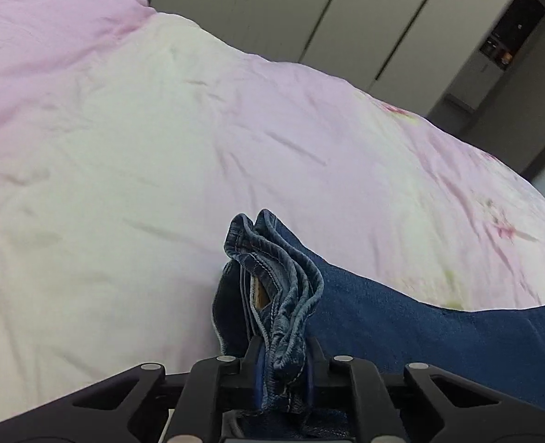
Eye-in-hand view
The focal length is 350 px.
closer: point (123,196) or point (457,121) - Point (123,196)
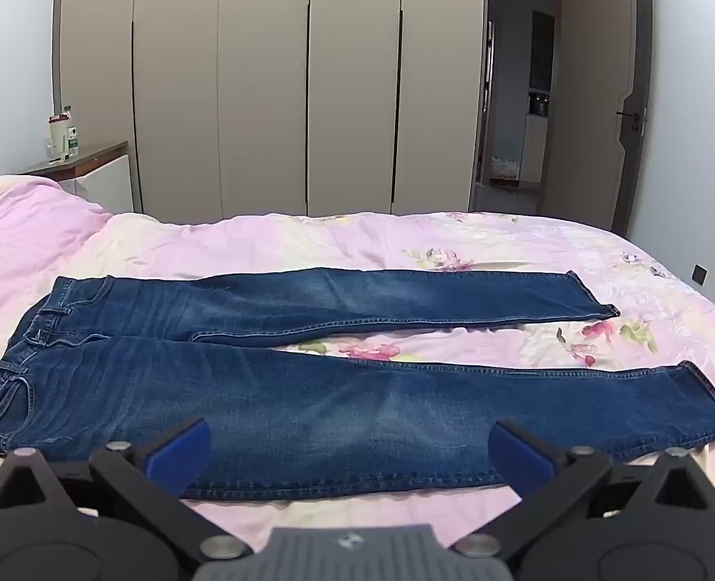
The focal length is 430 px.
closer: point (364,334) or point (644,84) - Point (364,334)
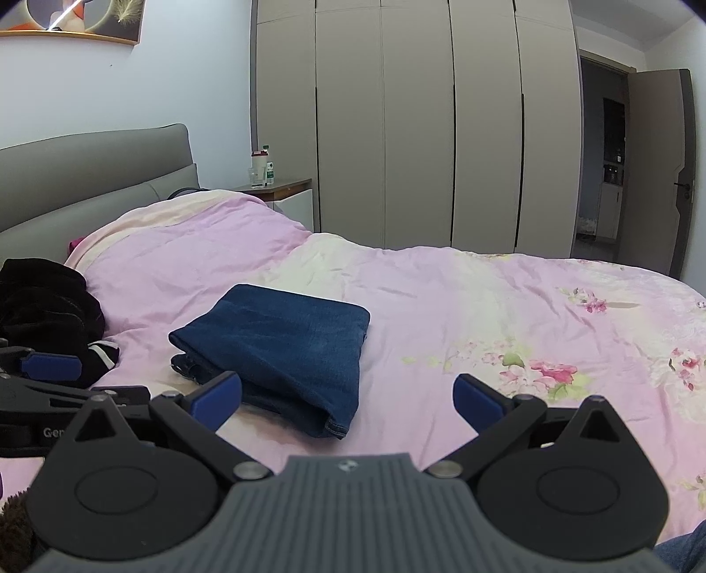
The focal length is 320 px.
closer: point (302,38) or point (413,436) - Point (413,436)
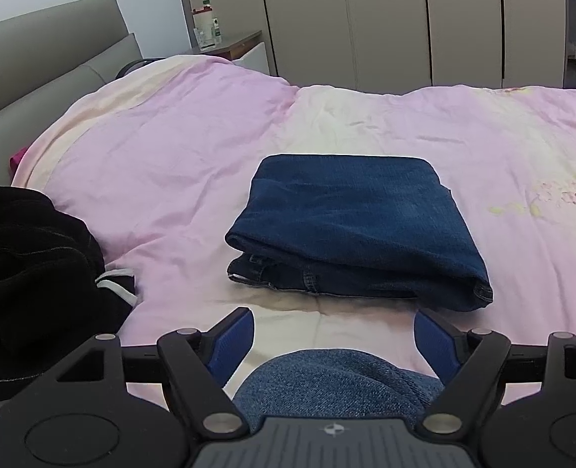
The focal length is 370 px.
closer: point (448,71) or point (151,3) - Point (151,3)
